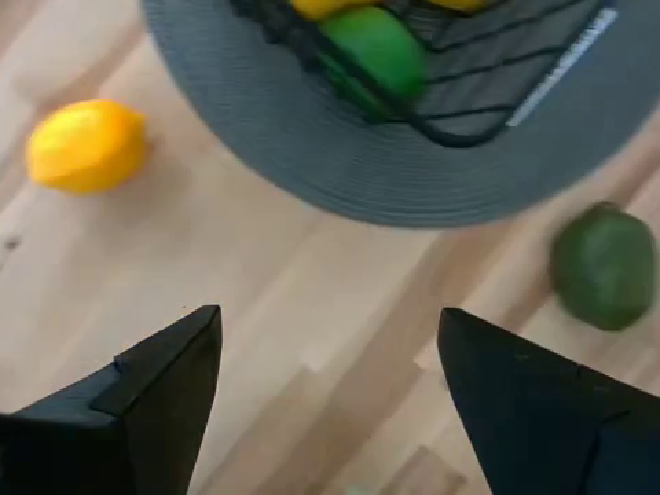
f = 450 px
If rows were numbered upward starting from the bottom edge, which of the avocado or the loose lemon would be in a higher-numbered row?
the loose lemon
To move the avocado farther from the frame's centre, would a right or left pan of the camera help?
left
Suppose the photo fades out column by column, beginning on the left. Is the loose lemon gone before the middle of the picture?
yes
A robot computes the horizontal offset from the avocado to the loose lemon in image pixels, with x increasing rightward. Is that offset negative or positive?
negative
